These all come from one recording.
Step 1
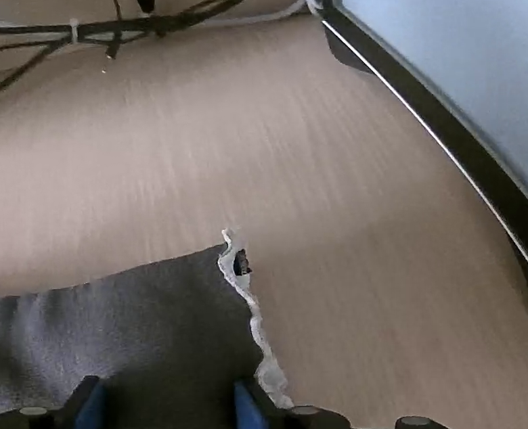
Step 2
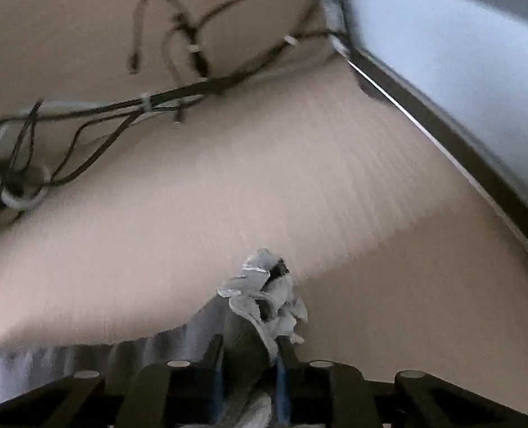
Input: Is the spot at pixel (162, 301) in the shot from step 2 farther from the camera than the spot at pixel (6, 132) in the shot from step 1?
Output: Nope.
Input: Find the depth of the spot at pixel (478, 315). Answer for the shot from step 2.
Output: 6.9 in.
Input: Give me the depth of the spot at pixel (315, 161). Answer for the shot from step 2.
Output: 11.8 in.
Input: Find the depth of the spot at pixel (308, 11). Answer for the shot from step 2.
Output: 14.2 in.
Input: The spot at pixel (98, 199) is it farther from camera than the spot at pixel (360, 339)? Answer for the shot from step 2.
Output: Yep.
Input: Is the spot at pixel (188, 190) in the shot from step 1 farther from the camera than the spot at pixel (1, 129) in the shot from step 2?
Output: Nope.
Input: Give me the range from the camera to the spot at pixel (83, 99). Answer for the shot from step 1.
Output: 13.4 in.
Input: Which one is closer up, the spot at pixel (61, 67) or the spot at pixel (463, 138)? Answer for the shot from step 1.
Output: The spot at pixel (463, 138).
